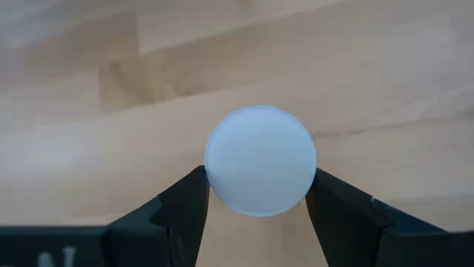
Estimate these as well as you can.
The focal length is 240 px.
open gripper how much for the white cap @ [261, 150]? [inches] 1.7in
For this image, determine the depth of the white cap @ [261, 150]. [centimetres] 9.4cm
